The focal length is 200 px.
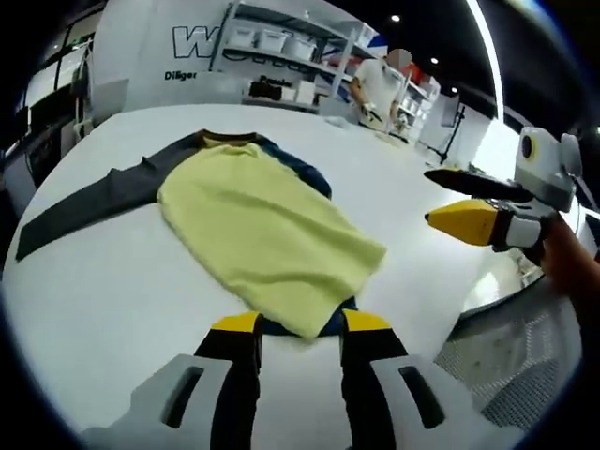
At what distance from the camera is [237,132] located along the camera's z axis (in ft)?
1.583

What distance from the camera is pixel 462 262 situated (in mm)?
295

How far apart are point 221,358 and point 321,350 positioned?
10.4 cm

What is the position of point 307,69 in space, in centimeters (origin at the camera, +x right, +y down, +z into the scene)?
(5.5, -228.4, 228.9)

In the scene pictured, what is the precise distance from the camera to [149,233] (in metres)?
0.169

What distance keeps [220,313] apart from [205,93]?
185.4 cm

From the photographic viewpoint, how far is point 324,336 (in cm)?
14.9

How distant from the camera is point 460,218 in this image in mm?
91

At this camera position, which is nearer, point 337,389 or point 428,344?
point 337,389

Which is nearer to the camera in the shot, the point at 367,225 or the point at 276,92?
the point at 367,225

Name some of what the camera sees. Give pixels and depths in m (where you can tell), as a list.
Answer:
- white bench [112,300]
- garment [262,239]: 0.198 m

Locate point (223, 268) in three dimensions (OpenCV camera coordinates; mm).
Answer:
(-73, 40, 167)

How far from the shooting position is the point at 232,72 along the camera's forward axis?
6.028 ft

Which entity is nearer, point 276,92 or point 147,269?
point 147,269

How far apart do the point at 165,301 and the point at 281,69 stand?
9.829ft

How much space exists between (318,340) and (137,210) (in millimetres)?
253

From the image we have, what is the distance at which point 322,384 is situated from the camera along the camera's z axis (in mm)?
113

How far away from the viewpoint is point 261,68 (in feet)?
6.550
